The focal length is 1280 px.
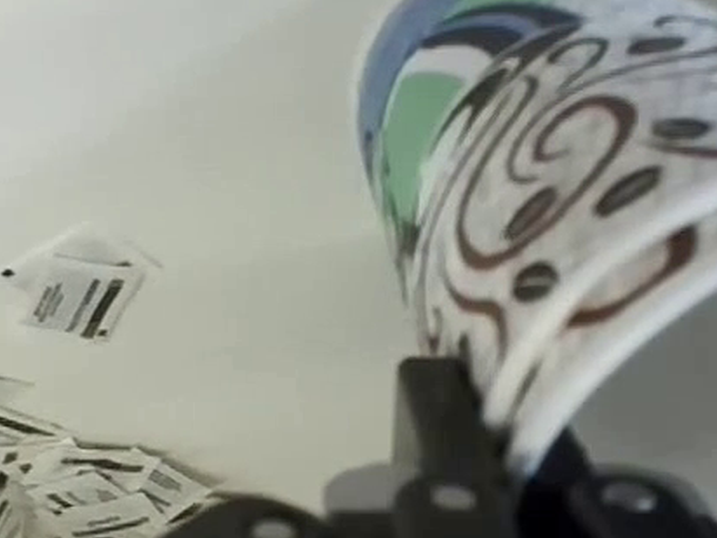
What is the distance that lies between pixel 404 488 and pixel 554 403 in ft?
0.07

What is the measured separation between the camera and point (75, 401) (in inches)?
14.47

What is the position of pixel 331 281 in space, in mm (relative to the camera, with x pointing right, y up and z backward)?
(-8, -3, -338)

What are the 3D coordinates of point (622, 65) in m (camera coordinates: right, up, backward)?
(0.034, 0.027, -0.174)

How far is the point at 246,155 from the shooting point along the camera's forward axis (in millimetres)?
291

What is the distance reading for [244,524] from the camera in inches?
4.67

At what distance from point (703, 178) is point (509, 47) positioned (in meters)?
0.06

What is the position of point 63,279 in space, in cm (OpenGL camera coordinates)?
(-7.5, -0.3, -31.7)

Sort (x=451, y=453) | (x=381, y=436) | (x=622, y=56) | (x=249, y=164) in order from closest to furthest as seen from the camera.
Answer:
(x=451, y=453), (x=622, y=56), (x=249, y=164), (x=381, y=436)

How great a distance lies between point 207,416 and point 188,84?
146 mm

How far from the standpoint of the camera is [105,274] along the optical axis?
0.32m

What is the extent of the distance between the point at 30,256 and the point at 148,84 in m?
0.07

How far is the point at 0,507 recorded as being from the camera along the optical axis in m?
0.40

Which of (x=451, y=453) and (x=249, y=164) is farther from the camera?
(x=249, y=164)

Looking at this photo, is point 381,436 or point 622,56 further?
point 381,436

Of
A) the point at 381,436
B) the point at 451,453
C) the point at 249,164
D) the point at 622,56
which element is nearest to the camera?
the point at 451,453

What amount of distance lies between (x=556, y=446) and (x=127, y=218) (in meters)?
0.18

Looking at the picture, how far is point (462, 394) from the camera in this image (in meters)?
0.16

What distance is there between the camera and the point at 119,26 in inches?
9.97

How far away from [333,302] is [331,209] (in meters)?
0.04

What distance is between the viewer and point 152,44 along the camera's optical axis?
0.26 meters

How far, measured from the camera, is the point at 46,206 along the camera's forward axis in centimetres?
29.2
